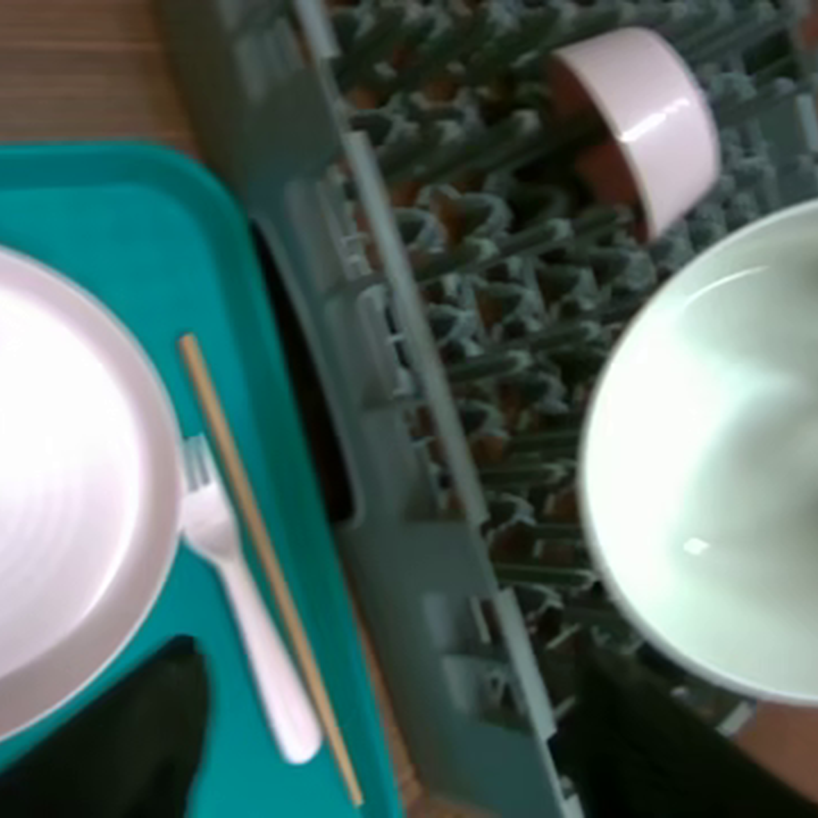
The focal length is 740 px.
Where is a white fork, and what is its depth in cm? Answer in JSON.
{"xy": [207, 521], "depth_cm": 32.5}
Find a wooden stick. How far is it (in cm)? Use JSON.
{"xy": [189, 344], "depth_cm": 33.0}
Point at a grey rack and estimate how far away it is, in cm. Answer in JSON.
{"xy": [451, 321], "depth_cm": 39.3}
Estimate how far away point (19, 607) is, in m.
0.283
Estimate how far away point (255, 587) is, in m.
0.334
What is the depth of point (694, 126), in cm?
36.4
